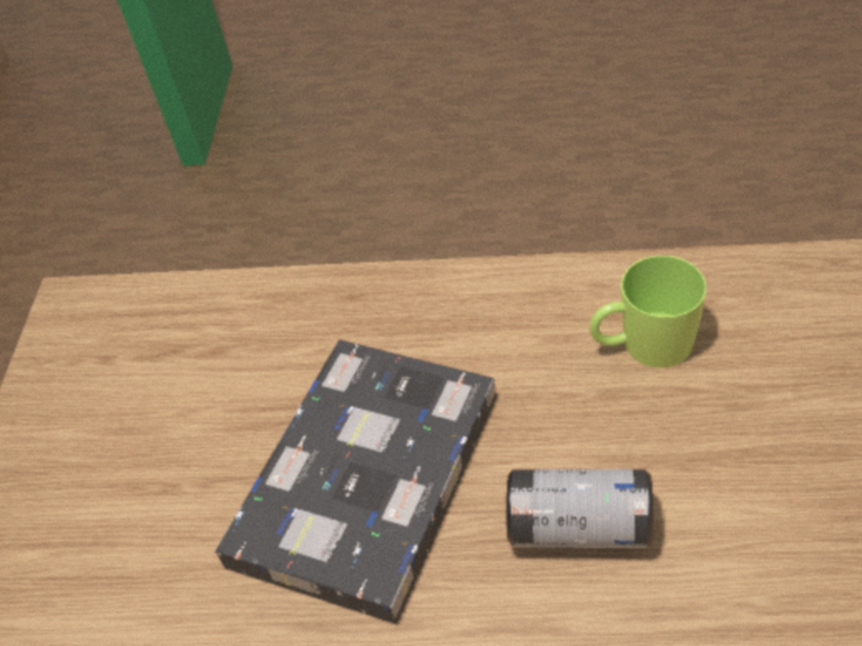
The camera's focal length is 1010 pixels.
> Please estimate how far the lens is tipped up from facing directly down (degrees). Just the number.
41
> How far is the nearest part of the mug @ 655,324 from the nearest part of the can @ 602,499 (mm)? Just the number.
142
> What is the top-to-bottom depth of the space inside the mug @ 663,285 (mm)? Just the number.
78
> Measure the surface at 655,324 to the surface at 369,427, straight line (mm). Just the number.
281
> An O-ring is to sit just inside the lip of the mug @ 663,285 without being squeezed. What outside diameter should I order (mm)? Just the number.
77
